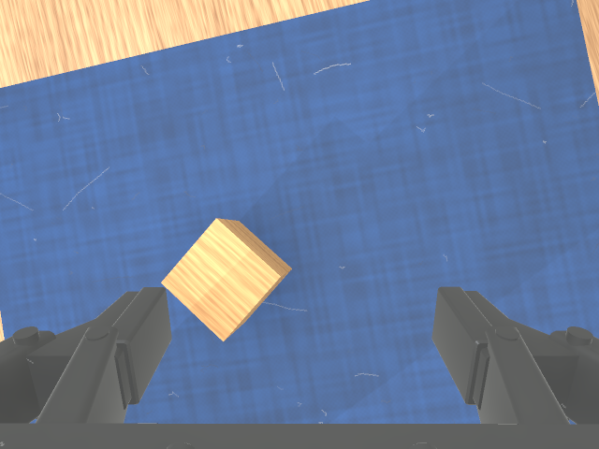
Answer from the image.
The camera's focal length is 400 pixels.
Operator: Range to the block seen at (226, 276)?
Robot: 7.1 inches
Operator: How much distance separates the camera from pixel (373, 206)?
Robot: 8.4 inches
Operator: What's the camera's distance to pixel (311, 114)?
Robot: 8.5 inches
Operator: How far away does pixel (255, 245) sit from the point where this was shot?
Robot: 7.6 inches
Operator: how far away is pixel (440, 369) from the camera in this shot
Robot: 8.1 inches
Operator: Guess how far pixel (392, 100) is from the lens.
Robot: 8.4 inches
